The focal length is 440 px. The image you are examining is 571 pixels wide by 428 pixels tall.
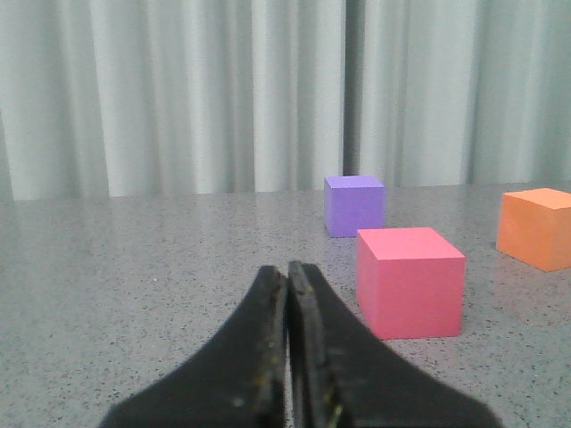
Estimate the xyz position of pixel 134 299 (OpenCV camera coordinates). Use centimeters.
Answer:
(-12.9, 8.9, 37.2)

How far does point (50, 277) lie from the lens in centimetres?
41.9

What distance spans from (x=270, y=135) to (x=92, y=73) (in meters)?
0.29

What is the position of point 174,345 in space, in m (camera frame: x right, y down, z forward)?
(-0.078, 0.105, 0.306)

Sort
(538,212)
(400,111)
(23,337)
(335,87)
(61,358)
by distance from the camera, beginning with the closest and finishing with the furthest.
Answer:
(61,358) → (23,337) → (538,212) → (335,87) → (400,111)

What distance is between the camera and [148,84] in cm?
69.5

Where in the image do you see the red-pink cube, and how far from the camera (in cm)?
(410,280), 29.9 cm

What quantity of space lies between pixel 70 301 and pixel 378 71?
1.761 ft

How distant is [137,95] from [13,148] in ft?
0.66

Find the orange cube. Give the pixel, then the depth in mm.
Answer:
[536, 226], 419 mm

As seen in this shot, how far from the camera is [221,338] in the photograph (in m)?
0.08

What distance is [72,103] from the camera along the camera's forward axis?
27.64 inches

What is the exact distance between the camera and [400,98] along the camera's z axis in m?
0.73

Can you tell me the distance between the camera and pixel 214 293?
1.242ft

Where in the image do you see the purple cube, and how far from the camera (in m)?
(354, 204), 0.501 m

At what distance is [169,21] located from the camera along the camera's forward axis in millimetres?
672

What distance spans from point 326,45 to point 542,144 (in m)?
0.42

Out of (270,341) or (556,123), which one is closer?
(270,341)

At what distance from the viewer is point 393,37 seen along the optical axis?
691 millimetres

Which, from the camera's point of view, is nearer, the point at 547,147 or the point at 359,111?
the point at 359,111
